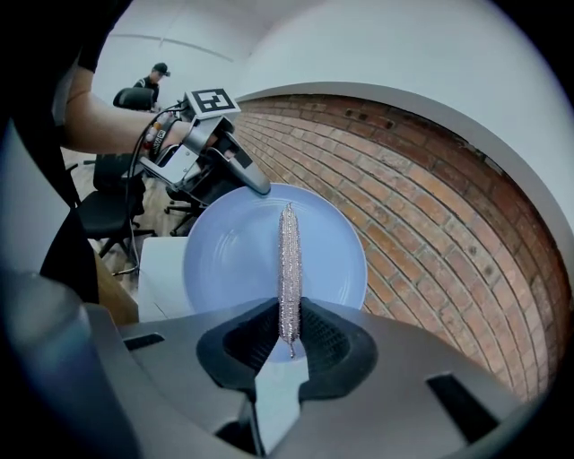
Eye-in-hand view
(1) In this picture, how far from the camera is the spot at column 191, row 211? Reply in plain English.
Solution: The spot at column 191, row 211 is at a depth of 1299 millimetres.
(2) Next, the distance between the spot at column 193, row 147 and the spot at column 368, row 281. Reply in plain English.
Solution: distance from the spot at column 193, row 147 to the spot at column 368, row 281 is roughly 558 millimetres
(3) What depth does the camera see the spot at column 220, row 139 at? Reply in plain English.
Solution: From the viewpoint of this photo, the spot at column 220, row 139 is 154 millimetres away.
(4) Less than 100 millimetres from the camera: is that where the spot at column 292, row 200 is?
Solution: No.
